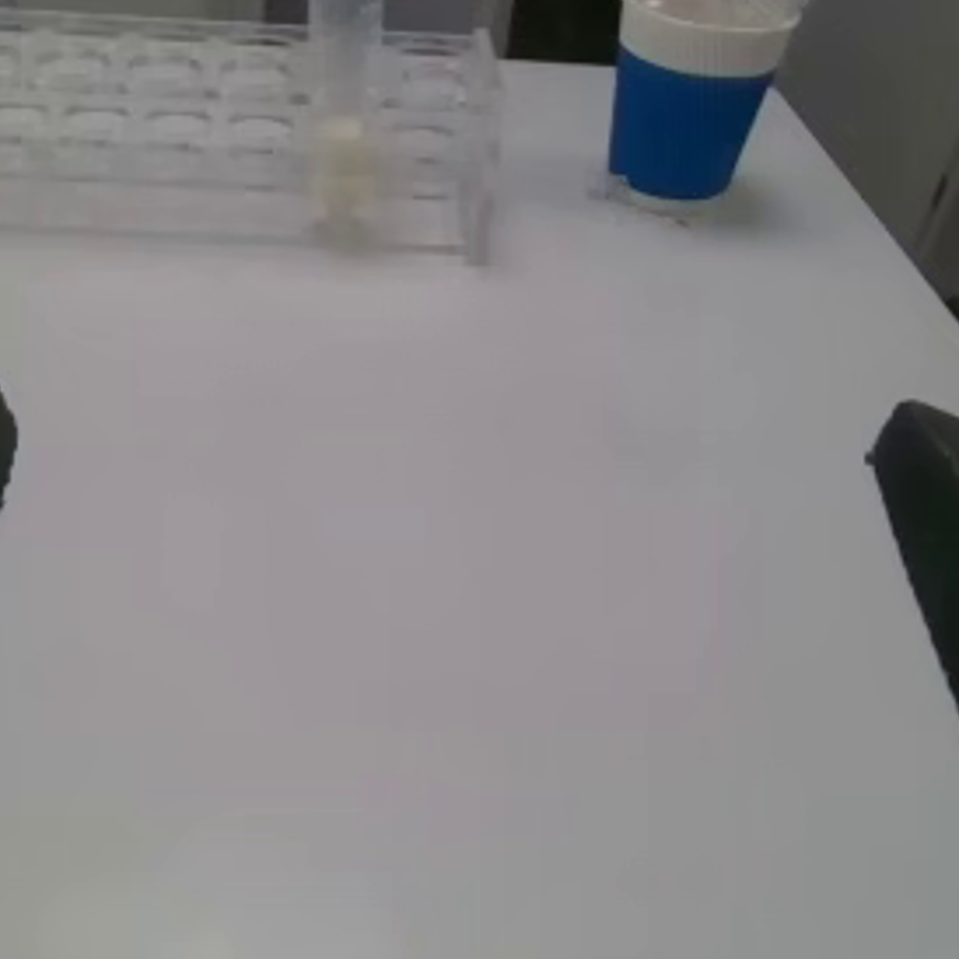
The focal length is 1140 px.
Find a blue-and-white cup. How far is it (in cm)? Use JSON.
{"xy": [712, 26], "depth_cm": 47.6}
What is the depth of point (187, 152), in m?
0.473
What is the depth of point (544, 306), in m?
0.466
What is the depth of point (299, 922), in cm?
25.9
